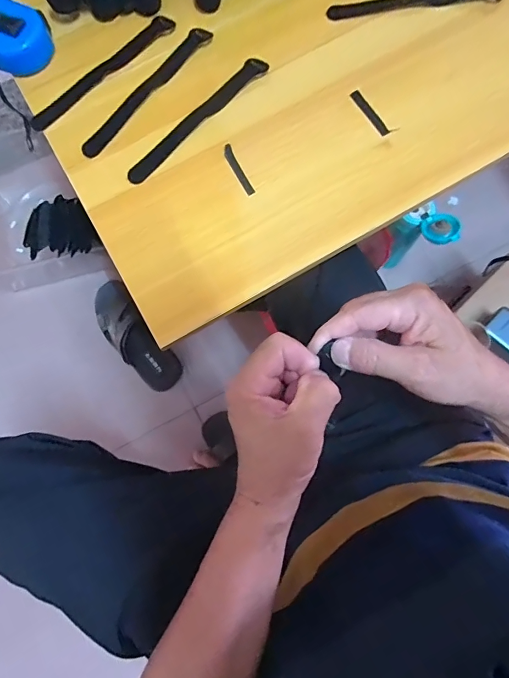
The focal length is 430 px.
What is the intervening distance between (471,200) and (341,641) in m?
0.924

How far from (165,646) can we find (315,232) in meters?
0.385

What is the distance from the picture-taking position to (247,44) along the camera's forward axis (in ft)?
1.573

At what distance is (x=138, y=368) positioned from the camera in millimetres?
900

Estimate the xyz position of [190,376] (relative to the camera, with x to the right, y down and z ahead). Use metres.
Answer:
(-0.137, 0.080, 0.924)

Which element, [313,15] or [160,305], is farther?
[313,15]

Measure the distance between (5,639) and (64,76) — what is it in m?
1.008

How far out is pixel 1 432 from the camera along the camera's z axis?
0.906 m

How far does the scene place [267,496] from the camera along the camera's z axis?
0.292 metres

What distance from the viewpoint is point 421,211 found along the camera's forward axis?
755mm

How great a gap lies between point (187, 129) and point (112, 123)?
0.081 metres

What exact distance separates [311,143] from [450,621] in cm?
43.4

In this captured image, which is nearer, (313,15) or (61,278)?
(313,15)

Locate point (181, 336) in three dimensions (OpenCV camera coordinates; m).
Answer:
(-0.071, -0.002, 0.421)

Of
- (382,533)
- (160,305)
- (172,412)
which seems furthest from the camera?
(172,412)

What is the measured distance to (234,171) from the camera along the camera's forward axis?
45.3 cm

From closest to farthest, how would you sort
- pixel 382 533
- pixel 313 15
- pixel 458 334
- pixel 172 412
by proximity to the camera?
pixel 458 334
pixel 382 533
pixel 313 15
pixel 172 412

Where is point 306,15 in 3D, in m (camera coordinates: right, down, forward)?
(0.059, -0.370, 0.495)

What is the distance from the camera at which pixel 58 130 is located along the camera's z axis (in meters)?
0.461

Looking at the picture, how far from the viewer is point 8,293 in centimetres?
95.8

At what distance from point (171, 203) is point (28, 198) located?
2.131 feet

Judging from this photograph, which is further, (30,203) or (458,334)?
(30,203)

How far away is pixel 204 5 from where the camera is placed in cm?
49.0
